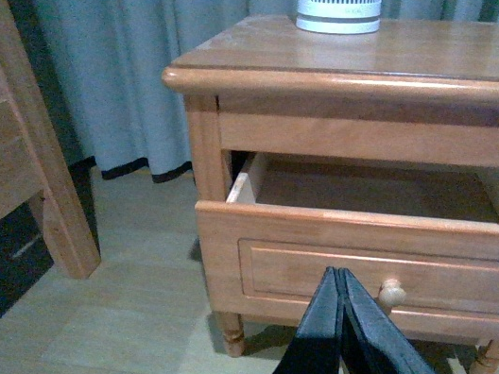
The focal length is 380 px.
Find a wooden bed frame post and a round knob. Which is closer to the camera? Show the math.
Wooden bed frame post: at (41, 179), depth ≈ 62.7 cm
Round knob: at (392, 295), depth ≈ 34.1 cm
Comparison: 34.1 < 62.7
Closer: round knob
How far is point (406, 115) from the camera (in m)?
0.363
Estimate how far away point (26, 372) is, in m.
0.588
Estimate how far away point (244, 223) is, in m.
0.339
